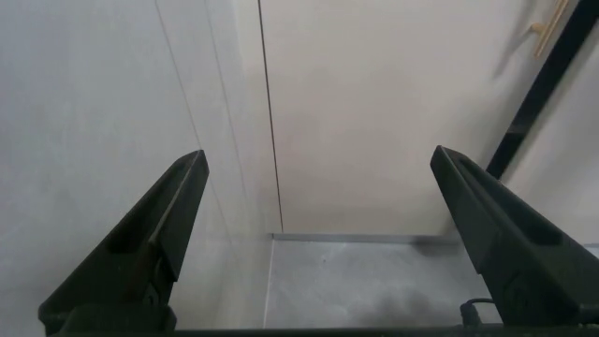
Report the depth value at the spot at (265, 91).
17.8 inches
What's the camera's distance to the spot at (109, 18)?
5.9 inches
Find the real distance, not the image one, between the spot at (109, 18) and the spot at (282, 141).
15.1 inches
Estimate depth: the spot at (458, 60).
16.6 inches
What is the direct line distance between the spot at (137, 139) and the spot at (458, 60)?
16.5 inches
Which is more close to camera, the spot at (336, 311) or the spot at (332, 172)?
the spot at (332, 172)
